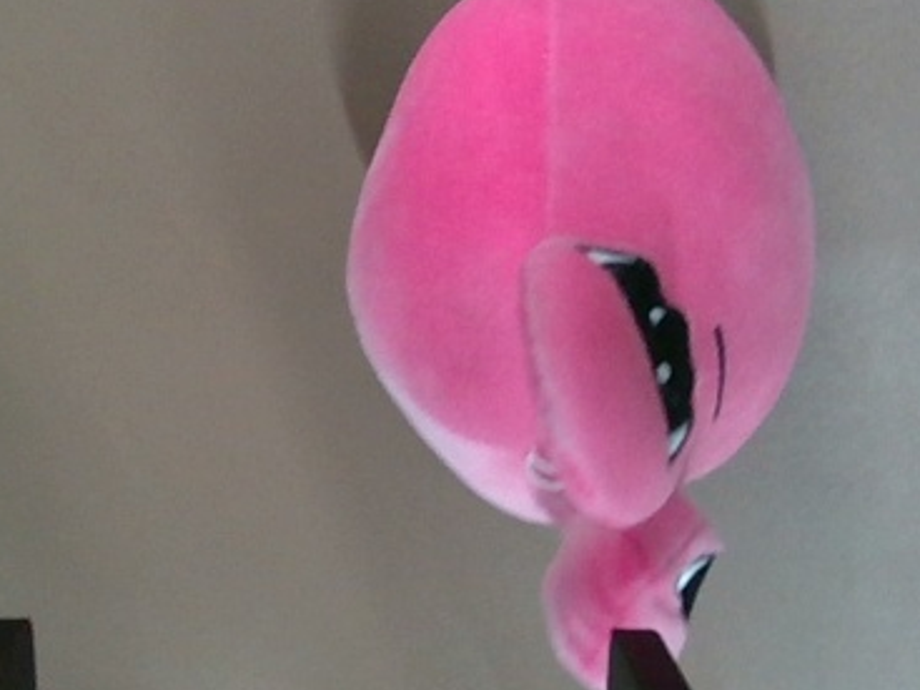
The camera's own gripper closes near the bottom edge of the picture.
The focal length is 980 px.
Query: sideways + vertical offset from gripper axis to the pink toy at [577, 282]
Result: 5.1 centimeters right, then 6.6 centimeters up
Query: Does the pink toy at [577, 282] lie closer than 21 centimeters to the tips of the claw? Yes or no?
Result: Yes
